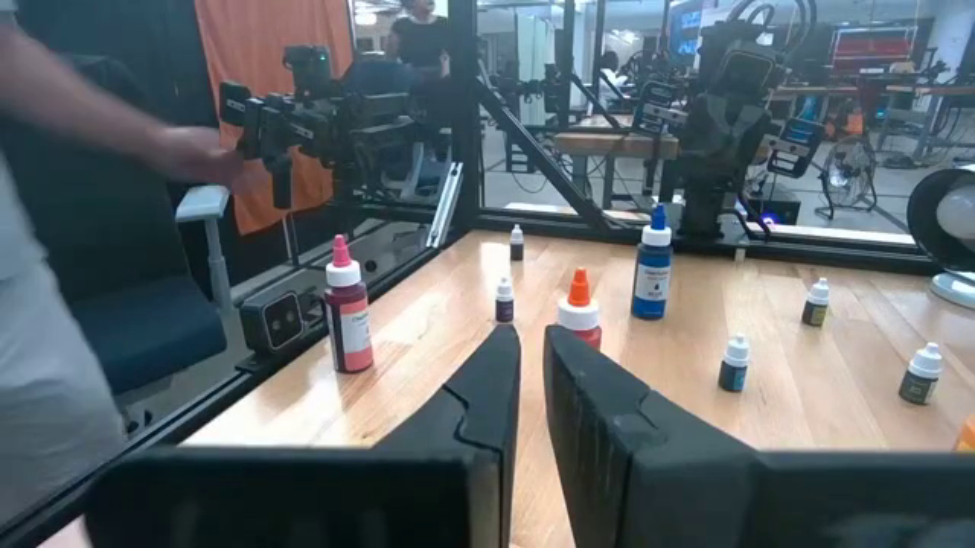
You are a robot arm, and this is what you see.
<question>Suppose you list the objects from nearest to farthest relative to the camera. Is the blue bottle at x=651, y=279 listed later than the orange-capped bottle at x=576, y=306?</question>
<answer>yes</answer>
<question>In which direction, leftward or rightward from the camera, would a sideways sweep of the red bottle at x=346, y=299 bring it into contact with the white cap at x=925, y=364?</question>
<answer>rightward</answer>
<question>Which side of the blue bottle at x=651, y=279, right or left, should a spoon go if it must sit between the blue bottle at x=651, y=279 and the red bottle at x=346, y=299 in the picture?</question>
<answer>left</answer>
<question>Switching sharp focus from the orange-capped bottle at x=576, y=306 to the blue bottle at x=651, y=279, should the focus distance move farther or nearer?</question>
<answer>farther</answer>
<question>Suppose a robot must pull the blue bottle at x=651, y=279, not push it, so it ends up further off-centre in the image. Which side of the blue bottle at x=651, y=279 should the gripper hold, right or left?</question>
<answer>right</answer>
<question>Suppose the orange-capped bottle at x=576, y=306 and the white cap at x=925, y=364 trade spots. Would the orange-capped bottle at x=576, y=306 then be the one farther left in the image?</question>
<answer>no</answer>
